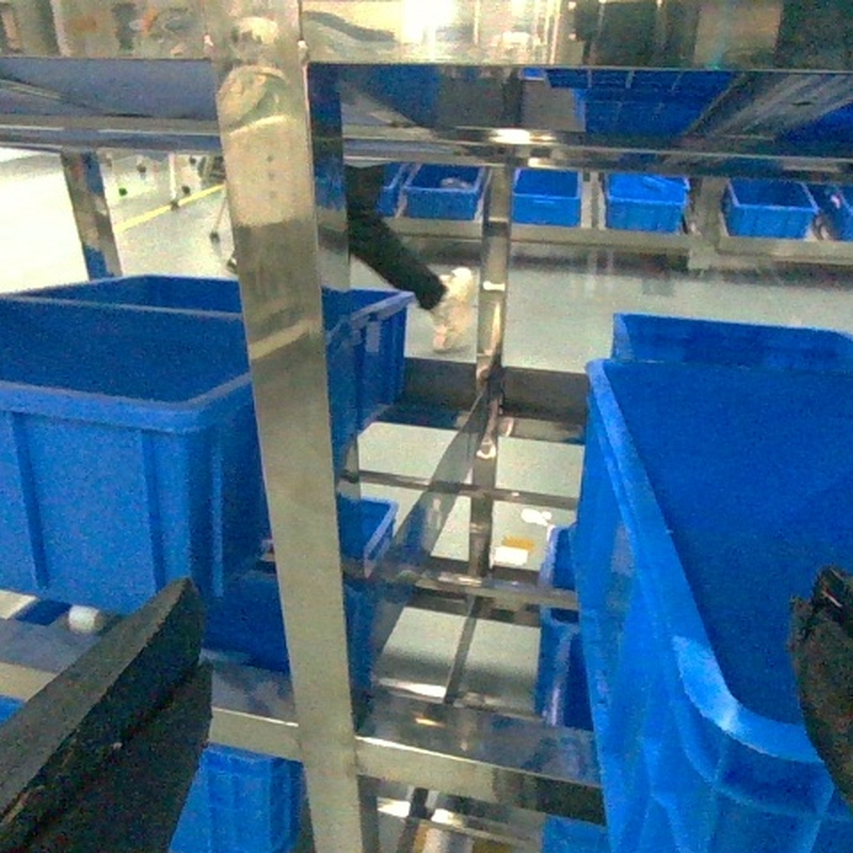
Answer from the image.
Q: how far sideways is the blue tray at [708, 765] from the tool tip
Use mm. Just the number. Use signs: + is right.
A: 83
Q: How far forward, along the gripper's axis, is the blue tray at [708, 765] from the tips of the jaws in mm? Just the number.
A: 80
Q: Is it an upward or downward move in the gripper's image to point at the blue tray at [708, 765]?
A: down
